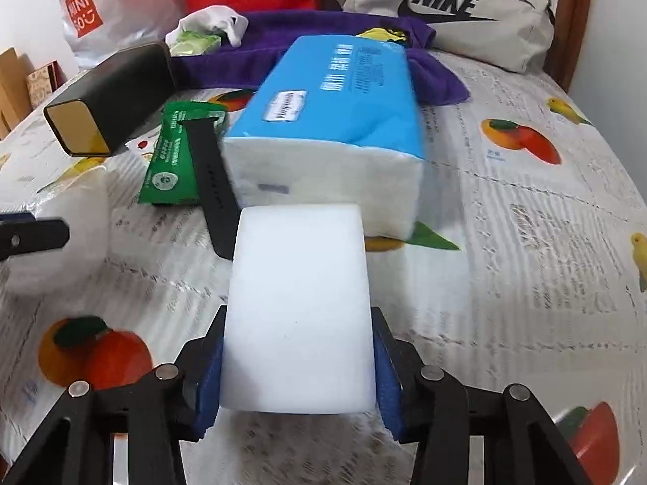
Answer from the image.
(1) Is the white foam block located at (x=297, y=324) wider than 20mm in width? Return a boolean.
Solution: true
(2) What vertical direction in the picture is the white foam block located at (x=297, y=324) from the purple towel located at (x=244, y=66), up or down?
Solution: down
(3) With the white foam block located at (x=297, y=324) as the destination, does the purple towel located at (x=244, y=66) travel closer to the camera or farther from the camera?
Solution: closer
